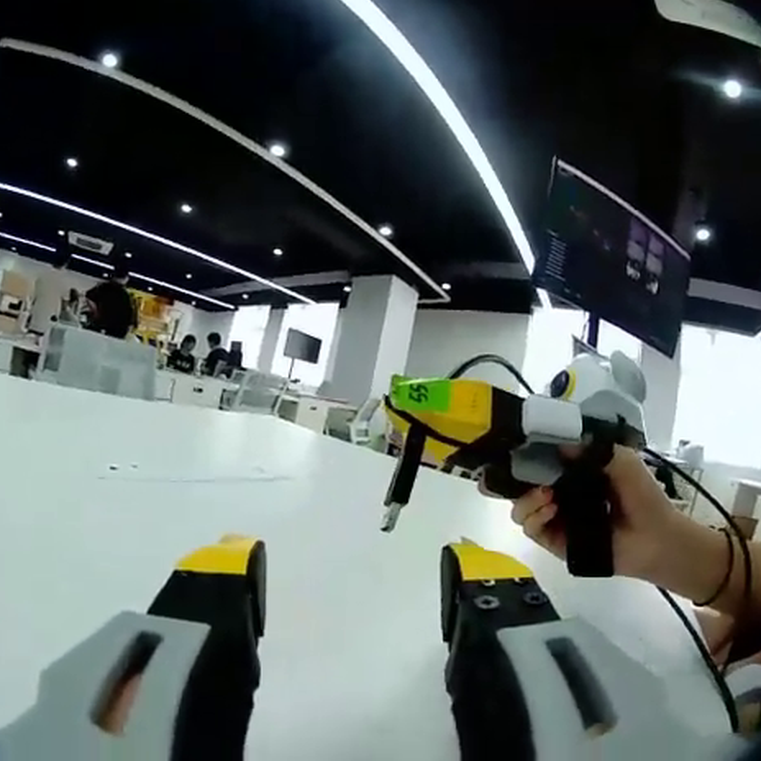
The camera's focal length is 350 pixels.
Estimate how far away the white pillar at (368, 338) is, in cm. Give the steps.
Real size ~ 94.8 cm
Opposite edges: (340, 333), (408, 345)
Size in the image = sqrt((408 - 340)**2 + (345 - 333)**2) = 69 px
Depth = focal length * real size / size in the image = 350 * 94.8 / 69 = 480.9 cm
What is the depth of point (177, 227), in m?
4.36
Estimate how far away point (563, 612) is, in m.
0.20
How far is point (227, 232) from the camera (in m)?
4.43
